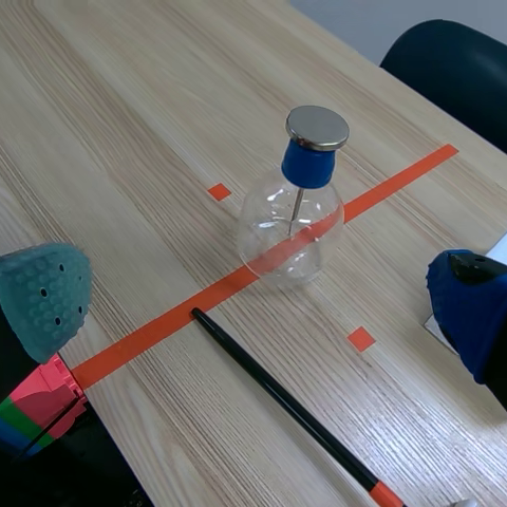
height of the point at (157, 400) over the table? It's 0.000 m up.
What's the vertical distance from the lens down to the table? The camera is at 0.336 m.
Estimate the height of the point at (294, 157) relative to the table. It's 0.133 m up.
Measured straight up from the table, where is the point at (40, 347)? It's 0.237 m up.
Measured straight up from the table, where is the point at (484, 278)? It's 0.266 m up.
